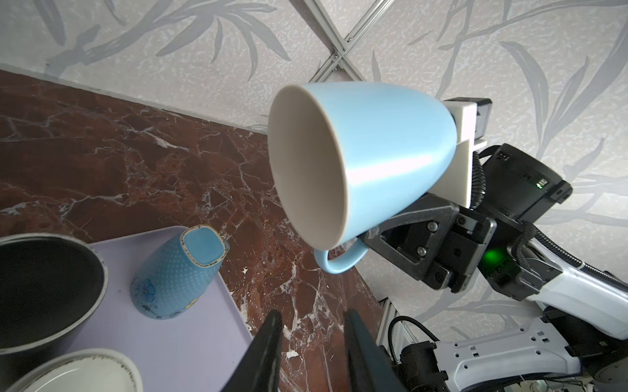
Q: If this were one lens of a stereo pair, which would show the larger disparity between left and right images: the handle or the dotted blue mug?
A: the handle
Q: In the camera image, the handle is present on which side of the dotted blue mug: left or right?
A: right
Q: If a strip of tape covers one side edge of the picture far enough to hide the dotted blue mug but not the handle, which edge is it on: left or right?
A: left
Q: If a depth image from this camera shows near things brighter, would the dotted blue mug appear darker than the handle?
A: yes
